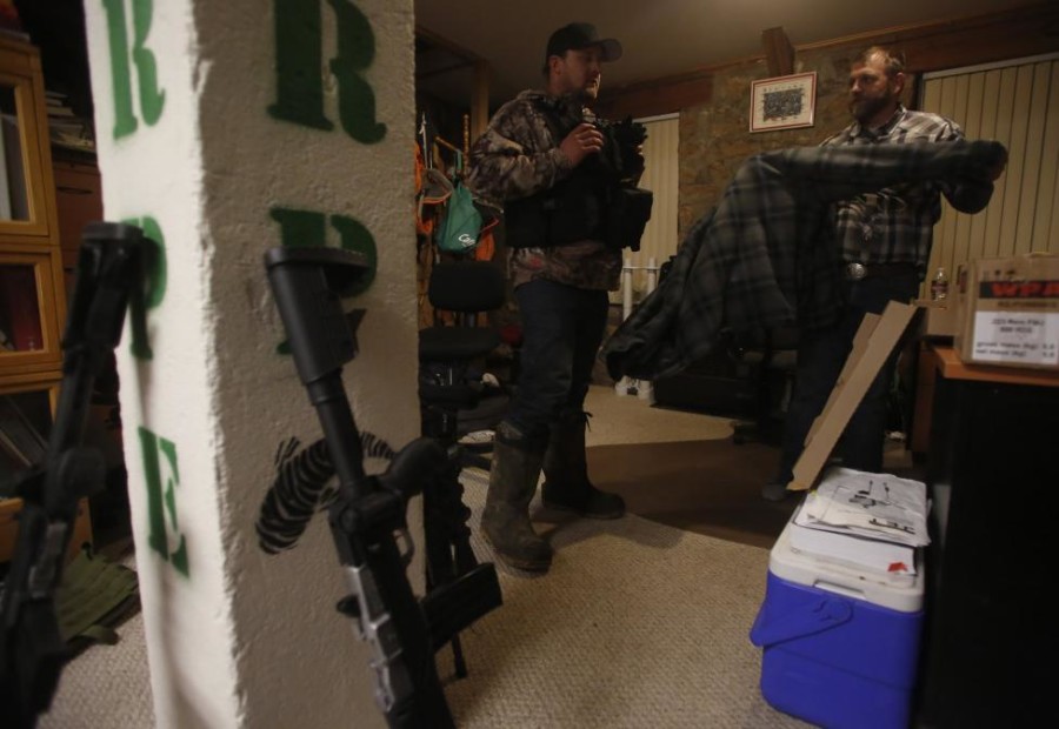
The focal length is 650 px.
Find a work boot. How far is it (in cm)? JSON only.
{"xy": [514, 502], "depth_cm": 218.6}
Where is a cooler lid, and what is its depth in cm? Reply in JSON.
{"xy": [847, 577], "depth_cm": 149.4}
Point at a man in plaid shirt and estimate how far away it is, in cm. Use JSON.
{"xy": [874, 259], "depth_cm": 233.5}
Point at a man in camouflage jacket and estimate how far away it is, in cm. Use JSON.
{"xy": [552, 287], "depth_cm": 215.2}
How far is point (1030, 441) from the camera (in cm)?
133.7
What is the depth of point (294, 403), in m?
1.178
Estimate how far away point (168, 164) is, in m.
1.078
